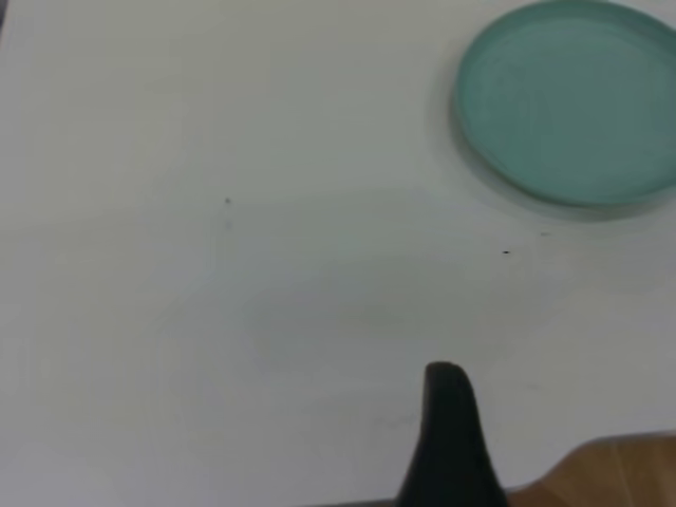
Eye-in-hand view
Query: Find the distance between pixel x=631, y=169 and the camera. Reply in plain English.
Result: The camera is 485 millimeters from pixel x=631, y=169.
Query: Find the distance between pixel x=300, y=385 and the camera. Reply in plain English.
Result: The camera is 428 millimeters from pixel x=300, y=385.
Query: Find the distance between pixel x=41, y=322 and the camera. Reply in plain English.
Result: The camera is 455 millimeters from pixel x=41, y=322.
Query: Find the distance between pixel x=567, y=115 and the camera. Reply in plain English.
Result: The camera is 510 millimeters from pixel x=567, y=115.
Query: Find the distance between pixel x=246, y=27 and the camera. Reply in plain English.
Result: The camera is 572 millimeters from pixel x=246, y=27.
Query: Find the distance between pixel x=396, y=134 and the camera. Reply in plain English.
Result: The camera is 514 millimeters from pixel x=396, y=134.
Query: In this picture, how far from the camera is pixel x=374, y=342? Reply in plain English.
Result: Roughly 438 millimeters.
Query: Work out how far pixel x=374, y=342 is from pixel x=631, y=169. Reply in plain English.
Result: About 233 millimeters, straight-line.
